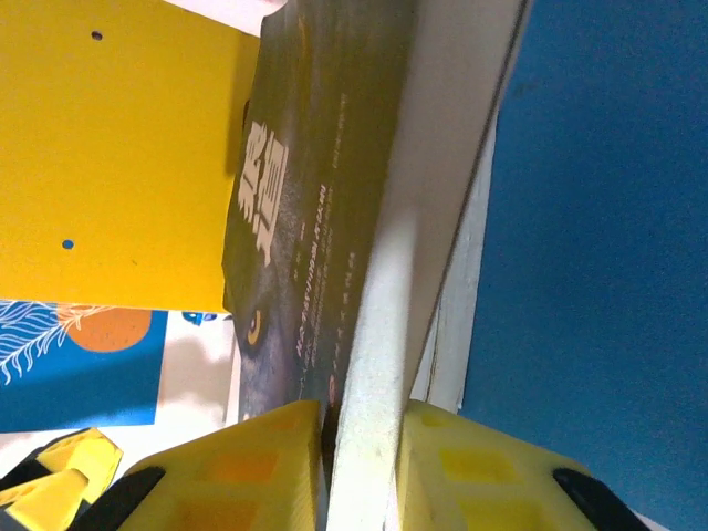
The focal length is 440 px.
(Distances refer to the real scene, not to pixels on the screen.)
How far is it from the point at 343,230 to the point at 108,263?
24.3 centimetres

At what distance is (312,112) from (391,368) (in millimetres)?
71

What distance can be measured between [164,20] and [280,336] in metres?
0.253

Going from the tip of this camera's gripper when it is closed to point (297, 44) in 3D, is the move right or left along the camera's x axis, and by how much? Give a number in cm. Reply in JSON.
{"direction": "left", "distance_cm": 1.9}

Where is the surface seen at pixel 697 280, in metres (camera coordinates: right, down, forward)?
(0.070, 0.003, 0.087)

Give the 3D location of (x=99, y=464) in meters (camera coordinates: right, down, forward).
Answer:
(-0.192, 0.151, 0.326)

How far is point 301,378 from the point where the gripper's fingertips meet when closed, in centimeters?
2.0

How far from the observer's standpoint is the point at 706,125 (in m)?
0.089

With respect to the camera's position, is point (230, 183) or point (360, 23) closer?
point (360, 23)

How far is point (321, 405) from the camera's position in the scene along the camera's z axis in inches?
3.51

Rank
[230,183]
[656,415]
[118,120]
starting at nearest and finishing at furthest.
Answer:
[656,415]
[118,120]
[230,183]

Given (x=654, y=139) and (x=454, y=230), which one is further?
(x=654, y=139)

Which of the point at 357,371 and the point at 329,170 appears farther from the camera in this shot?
the point at 329,170

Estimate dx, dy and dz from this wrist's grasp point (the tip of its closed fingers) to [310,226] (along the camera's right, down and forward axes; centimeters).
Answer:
(-1.2, -4.3, 1.3)

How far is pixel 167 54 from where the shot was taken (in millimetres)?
281

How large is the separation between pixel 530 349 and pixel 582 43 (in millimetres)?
84

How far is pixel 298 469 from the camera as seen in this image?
6.4 cm

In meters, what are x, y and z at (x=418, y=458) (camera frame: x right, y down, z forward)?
(0.010, 0.030, 0.066)

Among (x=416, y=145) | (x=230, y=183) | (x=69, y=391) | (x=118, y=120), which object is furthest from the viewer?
(x=69, y=391)

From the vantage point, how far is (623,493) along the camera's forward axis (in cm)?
9.5

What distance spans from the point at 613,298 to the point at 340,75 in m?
0.081

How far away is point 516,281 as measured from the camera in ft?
0.418

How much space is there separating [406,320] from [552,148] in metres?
0.080

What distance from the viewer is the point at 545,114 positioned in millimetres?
124

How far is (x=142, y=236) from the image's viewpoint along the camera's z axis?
28.1 centimetres

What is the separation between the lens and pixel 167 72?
0.282 m

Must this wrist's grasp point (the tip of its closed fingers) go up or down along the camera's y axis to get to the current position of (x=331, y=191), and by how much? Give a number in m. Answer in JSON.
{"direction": "up", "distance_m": 0.049}
